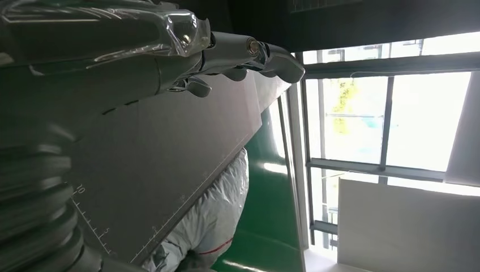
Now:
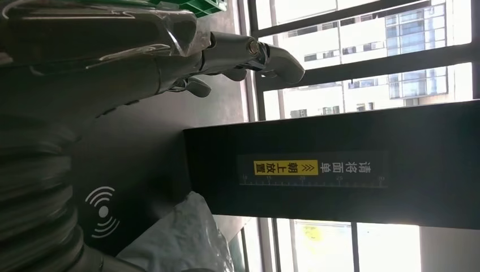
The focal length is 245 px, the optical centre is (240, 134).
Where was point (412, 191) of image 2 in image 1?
out of view
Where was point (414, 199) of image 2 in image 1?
out of view
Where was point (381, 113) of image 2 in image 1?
out of view
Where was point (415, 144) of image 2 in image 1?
out of view
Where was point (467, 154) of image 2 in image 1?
out of view
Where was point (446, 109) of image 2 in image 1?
out of view
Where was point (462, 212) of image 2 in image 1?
out of view
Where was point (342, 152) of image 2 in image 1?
out of view
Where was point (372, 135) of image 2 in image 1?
out of view
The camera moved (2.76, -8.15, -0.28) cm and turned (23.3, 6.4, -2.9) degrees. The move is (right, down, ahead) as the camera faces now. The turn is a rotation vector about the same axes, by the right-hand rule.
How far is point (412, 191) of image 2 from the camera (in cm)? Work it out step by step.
Match in image 1: out of view, so can't triangulate
Depth: about 24.7 cm
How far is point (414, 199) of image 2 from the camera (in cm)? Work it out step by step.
Match in image 1: out of view, so can't triangulate
Depth: about 24.7 cm
